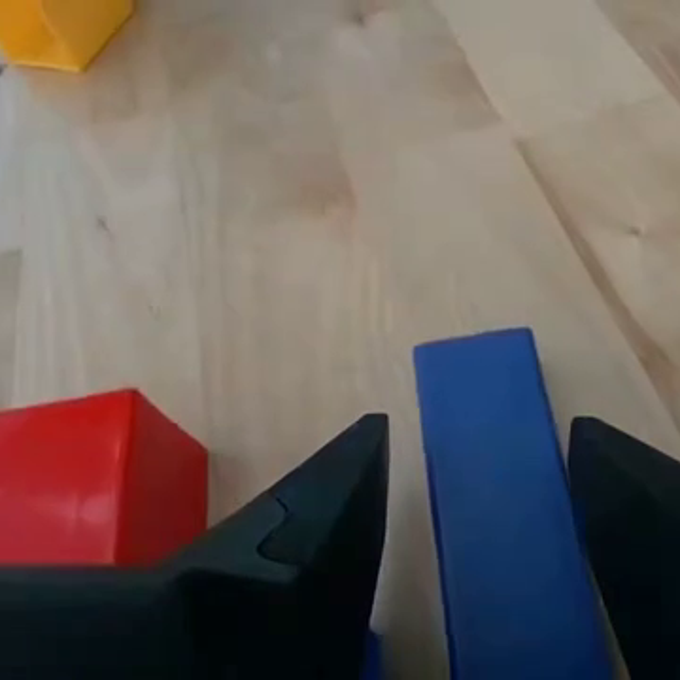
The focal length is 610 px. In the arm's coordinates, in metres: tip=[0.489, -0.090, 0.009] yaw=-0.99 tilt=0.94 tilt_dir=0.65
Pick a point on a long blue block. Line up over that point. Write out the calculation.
Long blue block: at (499, 495)
Spot straight below the gripper: (480, 452)
Offset right in the picture ≈ 0.002 m
Offset up in the picture ≈ -0.007 m
Picture right, in the arm's axes = (cos(yaw), sin(yaw)) = (cos(-0.99), sin(-0.99)) = (0.549, -0.836)
Picture up, in the arm's axes = (-sin(yaw), cos(yaw)) = (0.836, 0.549)
Move = offset right · picture right + offset up · picture up = 0.002 · (0.549, -0.836) + (-0.007) · (0.836, 0.549) = (-0.005, -0.006) m
New position = tip + move = (0.489, -0.090) + (-0.005, -0.006) = (0.484, -0.096) m
Length of the move = √((-0.005)² + (-0.006)²) = 0.008 m
Lined up already (within 0.02 m)? 0.008 < 0.02, so yes
